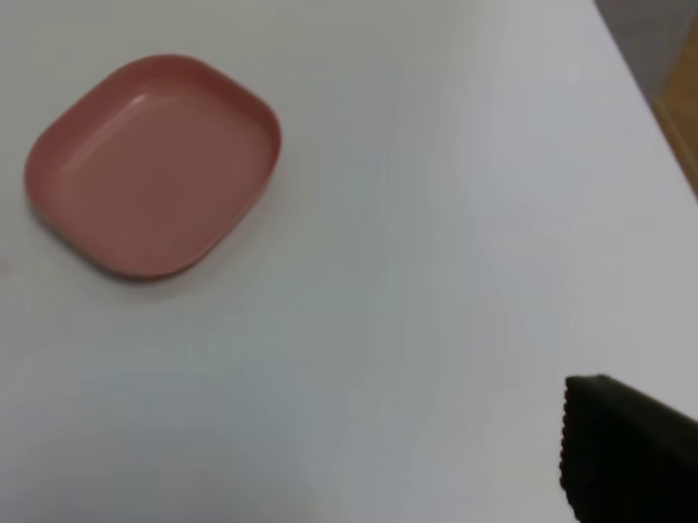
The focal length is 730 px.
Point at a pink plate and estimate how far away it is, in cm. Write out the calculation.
Pixel: (152, 164)
Edges: (71, 247), (236, 83)
Size in the image = √((236 − 71)² + (247 − 83)²) = 233 px
Physical size ≈ 14.7 cm
Depth = focal length × physical size / size in the image = 730 × 14.7 / 233 = 46.1 cm
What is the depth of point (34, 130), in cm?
47.6
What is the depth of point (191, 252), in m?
0.413
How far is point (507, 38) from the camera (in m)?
0.491
